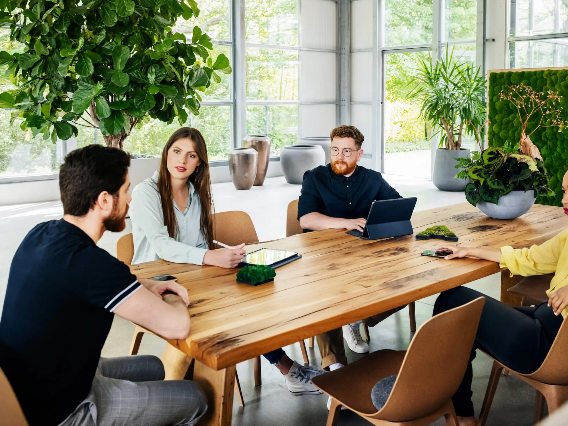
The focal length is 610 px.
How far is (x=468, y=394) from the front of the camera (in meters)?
2.41

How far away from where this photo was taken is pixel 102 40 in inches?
142

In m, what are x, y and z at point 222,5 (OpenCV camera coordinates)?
(-1.09, -3.69, 10.77)

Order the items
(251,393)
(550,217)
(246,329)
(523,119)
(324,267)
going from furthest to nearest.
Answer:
(523,119) > (550,217) > (251,393) > (324,267) > (246,329)

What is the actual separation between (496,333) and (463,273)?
0.26 meters

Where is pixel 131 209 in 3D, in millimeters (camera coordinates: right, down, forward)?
(-693, -15, 2782)

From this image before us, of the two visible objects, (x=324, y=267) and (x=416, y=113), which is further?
(x=416, y=113)

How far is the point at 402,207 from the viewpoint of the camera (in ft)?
9.80

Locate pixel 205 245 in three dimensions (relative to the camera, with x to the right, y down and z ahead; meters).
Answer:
(-0.38, 0.16, 3.00)

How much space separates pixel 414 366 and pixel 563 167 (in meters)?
5.45

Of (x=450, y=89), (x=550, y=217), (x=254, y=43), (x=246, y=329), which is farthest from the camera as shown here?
(x=254, y=43)

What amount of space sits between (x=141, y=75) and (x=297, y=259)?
1750mm

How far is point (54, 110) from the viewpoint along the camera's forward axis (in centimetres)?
380

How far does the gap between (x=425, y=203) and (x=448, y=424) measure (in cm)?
632

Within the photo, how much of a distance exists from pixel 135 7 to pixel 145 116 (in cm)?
83

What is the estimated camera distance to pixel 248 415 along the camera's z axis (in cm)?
273

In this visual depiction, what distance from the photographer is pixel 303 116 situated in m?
12.1

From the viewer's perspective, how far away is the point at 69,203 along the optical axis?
5.95 feet

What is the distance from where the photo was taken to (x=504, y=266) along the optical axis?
2522 mm

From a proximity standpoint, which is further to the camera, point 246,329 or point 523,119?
point 523,119

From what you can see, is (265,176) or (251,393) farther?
(265,176)

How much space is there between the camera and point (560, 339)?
1924 mm

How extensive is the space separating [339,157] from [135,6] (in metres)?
1.55
